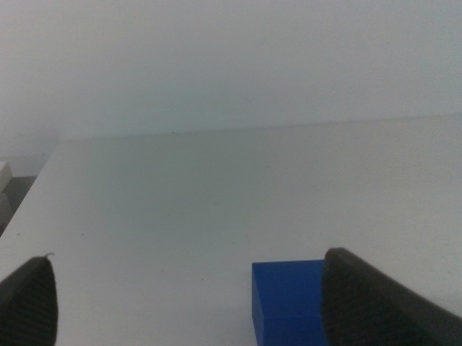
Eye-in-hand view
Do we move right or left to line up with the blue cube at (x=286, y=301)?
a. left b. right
b. right
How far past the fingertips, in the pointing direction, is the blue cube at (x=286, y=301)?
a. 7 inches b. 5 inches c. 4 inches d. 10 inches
b. 5 inches
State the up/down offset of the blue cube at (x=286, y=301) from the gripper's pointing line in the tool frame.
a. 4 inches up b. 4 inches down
b. 4 inches down
